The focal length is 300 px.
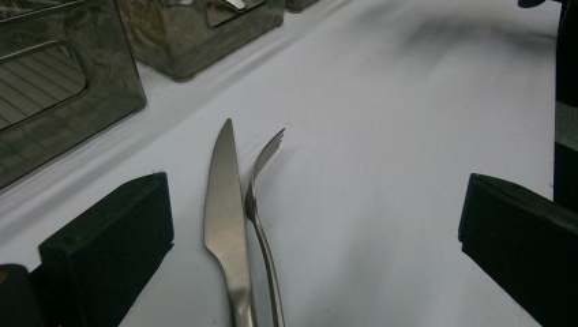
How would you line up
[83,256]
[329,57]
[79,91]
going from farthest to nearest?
[329,57]
[79,91]
[83,256]

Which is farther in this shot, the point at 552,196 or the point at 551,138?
the point at 551,138

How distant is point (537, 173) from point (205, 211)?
22.2cm

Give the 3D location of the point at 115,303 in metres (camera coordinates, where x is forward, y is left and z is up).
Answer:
(0.064, 0.038, -0.030)

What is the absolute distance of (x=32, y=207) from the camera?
0.16 meters

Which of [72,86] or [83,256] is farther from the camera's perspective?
[72,86]

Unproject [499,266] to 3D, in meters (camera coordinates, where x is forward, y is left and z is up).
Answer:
(0.075, -0.054, -0.026)

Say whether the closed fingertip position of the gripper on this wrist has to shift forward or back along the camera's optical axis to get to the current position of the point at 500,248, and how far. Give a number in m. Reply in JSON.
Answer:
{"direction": "back", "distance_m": 0.039}

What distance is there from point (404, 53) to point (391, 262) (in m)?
0.23

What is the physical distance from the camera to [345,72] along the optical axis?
267 mm

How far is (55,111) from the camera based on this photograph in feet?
0.53

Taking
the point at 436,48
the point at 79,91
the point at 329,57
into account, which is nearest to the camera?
the point at 79,91

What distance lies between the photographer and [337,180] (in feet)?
0.60

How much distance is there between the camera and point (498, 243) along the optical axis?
0.246ft

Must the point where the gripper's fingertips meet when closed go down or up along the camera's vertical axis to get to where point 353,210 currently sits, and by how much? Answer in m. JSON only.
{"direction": "down", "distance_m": 0.020}

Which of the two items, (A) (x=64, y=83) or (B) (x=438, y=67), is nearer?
(A) (x=64, y=83)

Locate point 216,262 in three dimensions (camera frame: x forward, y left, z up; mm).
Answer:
(145, 36, -48)

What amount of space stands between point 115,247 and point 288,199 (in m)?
0.12

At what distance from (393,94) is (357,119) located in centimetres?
5.0

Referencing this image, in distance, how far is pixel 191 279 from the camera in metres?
0.14

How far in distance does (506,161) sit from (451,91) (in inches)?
3.20

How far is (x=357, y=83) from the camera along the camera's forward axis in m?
0.26

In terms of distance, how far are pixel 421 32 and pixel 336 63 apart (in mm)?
135

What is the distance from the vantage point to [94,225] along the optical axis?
0.06 meters

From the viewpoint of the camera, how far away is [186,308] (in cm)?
13.0

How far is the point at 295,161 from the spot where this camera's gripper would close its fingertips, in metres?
0.08

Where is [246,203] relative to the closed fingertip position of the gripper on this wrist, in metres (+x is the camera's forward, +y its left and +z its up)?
(0.054, 0.034, -0.015)
